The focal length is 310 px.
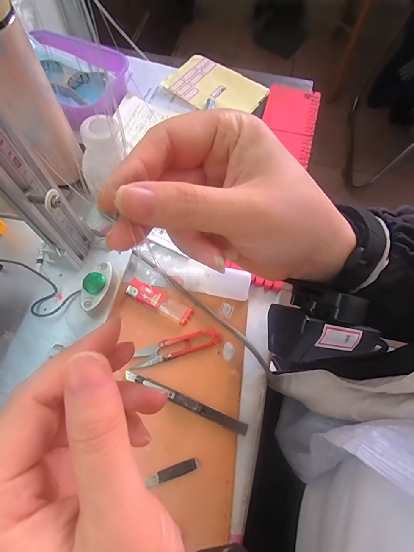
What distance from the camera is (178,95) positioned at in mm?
494

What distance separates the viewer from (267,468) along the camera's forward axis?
0.383 m

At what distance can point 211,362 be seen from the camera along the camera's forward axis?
34.5 centimetres

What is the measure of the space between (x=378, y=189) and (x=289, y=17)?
0.847 meters

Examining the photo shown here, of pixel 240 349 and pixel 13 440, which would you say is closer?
pixel 13 440

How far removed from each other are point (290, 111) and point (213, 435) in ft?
1.533

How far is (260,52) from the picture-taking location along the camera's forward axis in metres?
1.293

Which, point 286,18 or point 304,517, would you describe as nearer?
point 304,517

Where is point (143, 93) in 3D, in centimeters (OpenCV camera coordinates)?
(-10.6, -30.7, 51.4)

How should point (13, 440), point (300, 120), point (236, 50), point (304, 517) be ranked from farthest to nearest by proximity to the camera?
point (236, 50) → point (300, 120) → point (304, 517) → point (13, 440)

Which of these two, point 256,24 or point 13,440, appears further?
point 256,24

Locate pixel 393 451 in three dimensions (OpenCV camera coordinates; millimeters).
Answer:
(116, 109, 191)

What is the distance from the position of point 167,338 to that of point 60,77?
1.313ft

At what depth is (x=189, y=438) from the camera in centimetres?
31.3

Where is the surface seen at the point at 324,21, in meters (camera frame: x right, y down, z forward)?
(0.506, -1.097, 1.320)

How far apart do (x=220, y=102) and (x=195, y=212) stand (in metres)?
0.449

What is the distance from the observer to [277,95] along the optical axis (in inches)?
19.32

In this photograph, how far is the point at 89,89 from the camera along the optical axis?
449mm

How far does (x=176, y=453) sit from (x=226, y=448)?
2.02 inches

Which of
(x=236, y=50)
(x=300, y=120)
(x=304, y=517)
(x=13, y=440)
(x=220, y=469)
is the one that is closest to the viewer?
(x=13, y=440)

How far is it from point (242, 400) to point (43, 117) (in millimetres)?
380

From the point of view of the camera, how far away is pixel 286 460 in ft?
1.240

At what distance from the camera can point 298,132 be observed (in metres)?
0.463
